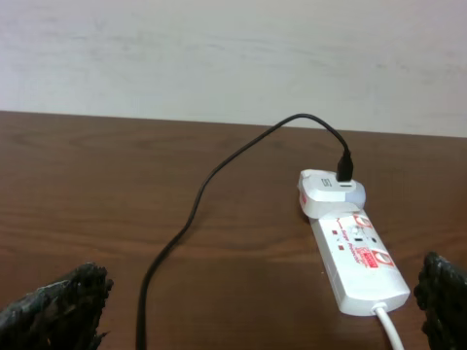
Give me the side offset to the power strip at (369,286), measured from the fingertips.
Right by 10.0 centimeters

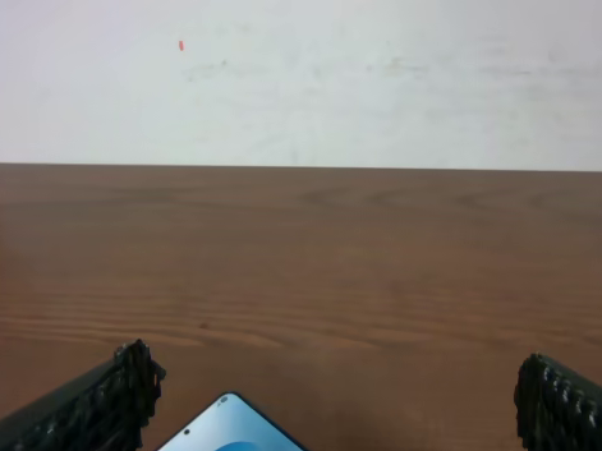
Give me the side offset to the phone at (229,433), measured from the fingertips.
Left by 6.4 centimeters

